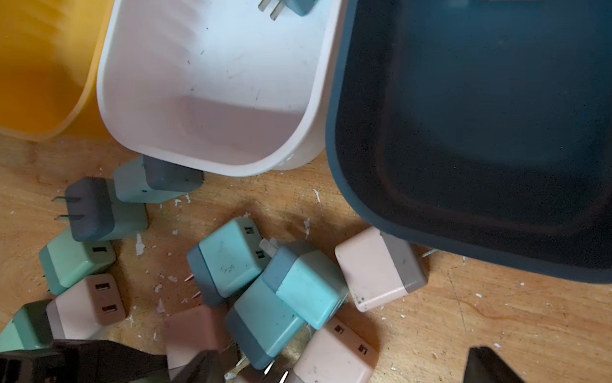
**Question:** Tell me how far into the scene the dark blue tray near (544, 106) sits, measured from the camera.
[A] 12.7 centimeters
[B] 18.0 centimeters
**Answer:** B

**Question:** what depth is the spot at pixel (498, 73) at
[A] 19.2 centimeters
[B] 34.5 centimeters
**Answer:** A

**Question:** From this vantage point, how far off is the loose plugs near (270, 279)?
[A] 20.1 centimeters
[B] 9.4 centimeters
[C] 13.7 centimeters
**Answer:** A

